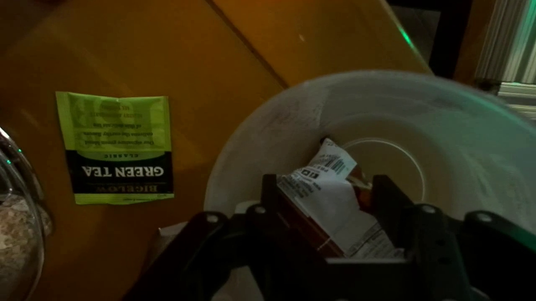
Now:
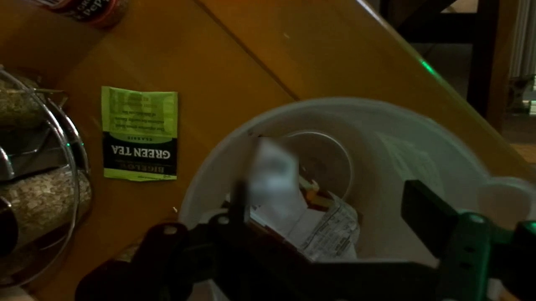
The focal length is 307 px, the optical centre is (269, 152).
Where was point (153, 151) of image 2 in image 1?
[141, 169]
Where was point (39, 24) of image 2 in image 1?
out of view
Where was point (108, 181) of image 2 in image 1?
[80, 207]
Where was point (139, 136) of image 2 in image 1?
[120, 153]
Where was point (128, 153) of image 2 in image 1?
[107, 174]
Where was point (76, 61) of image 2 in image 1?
[9, 53]
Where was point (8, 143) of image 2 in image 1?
out of view
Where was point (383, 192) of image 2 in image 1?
hidden
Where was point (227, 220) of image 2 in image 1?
on the gripper
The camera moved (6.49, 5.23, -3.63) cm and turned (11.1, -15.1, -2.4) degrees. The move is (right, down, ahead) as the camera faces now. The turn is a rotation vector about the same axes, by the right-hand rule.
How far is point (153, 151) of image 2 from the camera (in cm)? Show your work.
Match in image 1: (141, 169)
Lens distortion: small
With the camera's turn undone = (141, 169) rotated by (-11.1, 15.1, 2.4) degrees = (225, 223)
Disparity in x = 225 - 153 = 72 px
Pixels from centre = 225 - 269 = -44 px
Depth = (focal length · move right - pixels from centre · move ahead) / disparity = (307 · 6.49 - (-44) · (-3.63)) / 72 = (1992.43 - 159.72) / 72 = 1832.71 / 72 = 25.5 cm
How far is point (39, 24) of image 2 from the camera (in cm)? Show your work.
Match in image 1: out of view, so can't triangulate
Estimated depth ≈ 25.7 cm
